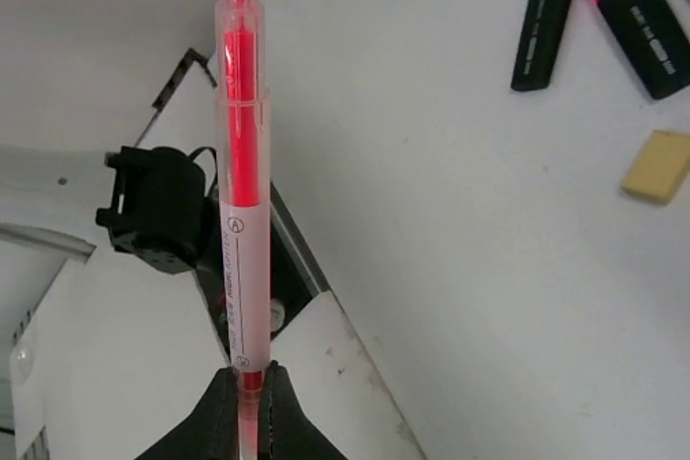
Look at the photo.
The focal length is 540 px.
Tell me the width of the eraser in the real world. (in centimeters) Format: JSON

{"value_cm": 2.5}

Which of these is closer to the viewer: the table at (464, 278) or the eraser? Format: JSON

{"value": "eraser"}

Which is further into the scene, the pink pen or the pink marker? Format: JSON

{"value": "pink marker"}

